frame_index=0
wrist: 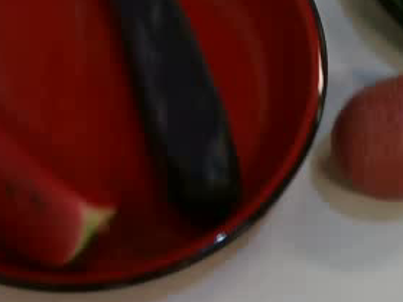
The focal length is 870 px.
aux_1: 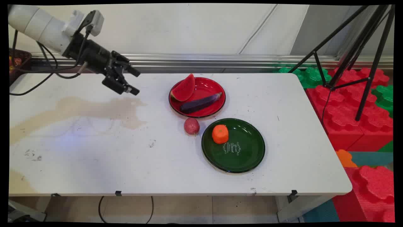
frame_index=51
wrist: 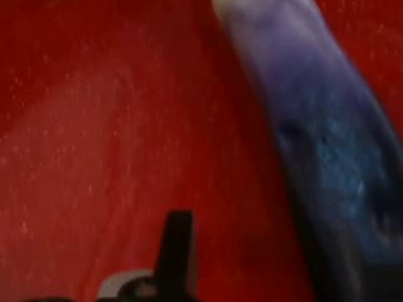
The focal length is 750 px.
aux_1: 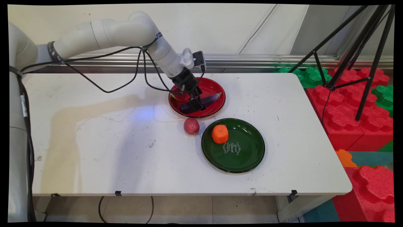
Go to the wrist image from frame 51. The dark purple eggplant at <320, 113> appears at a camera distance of 19.7 cm.
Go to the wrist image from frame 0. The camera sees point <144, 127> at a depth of 44.4 cm.
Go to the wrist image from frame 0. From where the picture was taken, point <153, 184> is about 44.3 cm away.
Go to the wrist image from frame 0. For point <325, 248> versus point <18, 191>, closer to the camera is point <18, 191>.
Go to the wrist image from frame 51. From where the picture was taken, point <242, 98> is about 23.3 cm away.
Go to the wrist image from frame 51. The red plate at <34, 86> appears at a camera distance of 23.7 cm.
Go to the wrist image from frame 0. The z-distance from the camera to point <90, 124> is 46.1 cm.
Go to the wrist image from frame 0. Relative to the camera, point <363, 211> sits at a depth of 43.9 cm.
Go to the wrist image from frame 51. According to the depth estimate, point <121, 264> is 23.0 cm from the camera.
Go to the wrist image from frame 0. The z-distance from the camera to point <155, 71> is 43.8 cm.
